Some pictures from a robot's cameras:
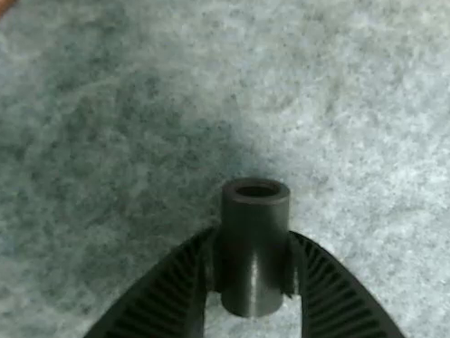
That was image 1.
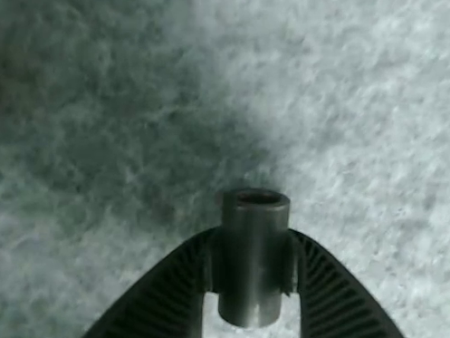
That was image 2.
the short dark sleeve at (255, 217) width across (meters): 0.02
